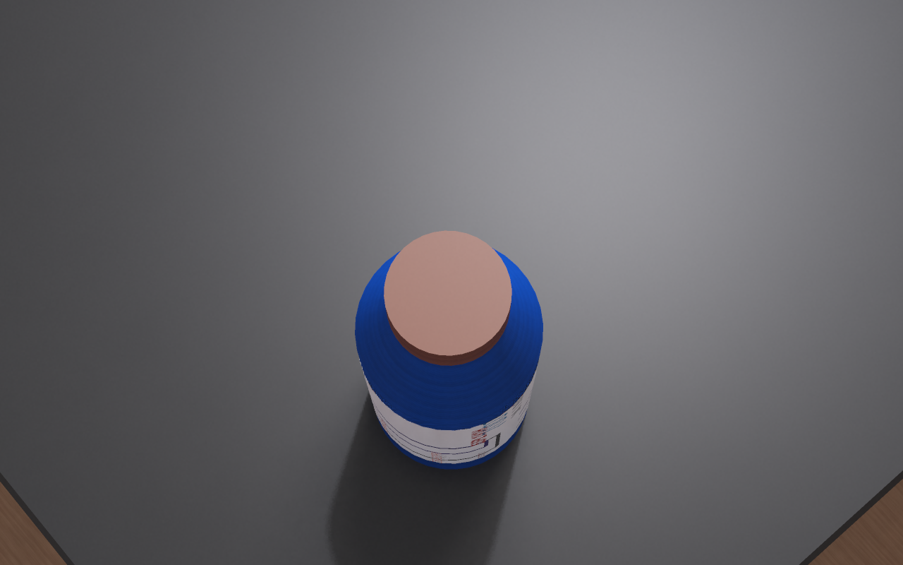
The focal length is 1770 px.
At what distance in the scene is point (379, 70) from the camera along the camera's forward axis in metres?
0.575

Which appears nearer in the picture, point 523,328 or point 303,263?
point 523,328

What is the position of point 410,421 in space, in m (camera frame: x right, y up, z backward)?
(-0.011, -0.036, -0.464)

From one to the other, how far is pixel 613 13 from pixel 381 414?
16.3 cm

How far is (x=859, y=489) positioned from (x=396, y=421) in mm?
155

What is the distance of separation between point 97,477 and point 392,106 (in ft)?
0.489

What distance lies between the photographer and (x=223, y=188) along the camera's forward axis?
566 mm

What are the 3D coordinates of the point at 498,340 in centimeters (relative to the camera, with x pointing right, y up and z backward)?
(1.1, -1.4, -42.6)

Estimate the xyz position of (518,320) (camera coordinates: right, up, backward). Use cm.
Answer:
(1.7, -1.0, -44.0)

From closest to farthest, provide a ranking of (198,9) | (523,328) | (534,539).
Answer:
(523,328)
(534,539)
(198,9)

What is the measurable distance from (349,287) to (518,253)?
0.179 ft

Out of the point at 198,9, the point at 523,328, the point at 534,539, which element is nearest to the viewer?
the point at 523,328

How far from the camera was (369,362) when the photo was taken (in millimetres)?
450

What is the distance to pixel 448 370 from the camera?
431mm

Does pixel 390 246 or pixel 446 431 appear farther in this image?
pixel 390 246

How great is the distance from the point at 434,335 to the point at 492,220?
0.505 ft

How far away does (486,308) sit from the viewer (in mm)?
415

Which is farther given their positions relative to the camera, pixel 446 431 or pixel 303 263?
pixel 303 263

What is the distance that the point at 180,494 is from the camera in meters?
0.544

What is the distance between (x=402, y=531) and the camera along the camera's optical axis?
1.775 ft

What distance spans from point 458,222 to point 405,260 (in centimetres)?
14.7

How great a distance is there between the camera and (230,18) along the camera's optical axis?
0.579 metres

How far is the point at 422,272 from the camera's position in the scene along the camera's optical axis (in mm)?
417
